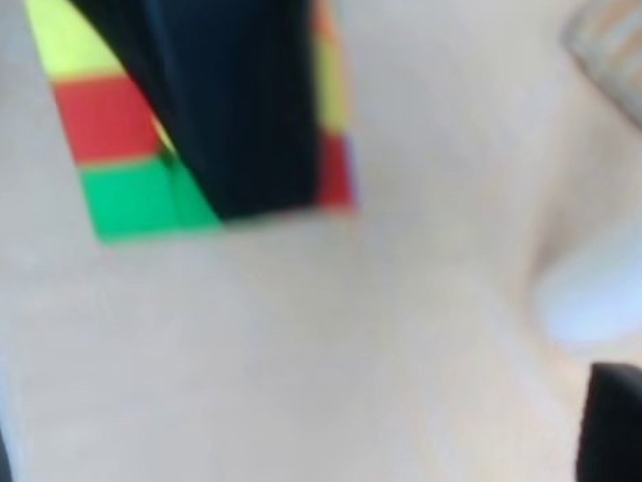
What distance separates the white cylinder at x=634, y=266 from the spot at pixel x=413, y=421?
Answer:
Roughly 13.8 cm.
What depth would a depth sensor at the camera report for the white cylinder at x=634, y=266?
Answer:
Roughly 35.3 cm.
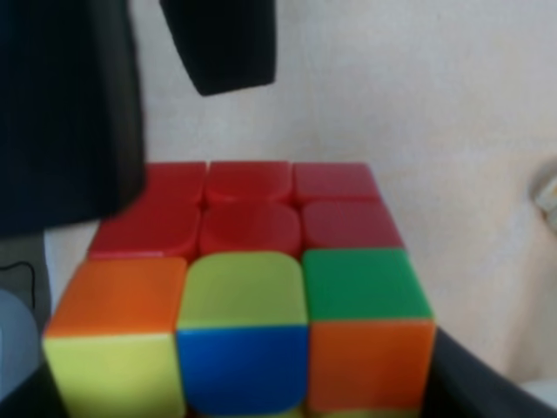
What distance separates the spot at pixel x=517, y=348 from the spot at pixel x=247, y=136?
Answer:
Roughly 22.9 cm.
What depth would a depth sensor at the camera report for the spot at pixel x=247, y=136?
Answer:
Roughly 37.7 cm.
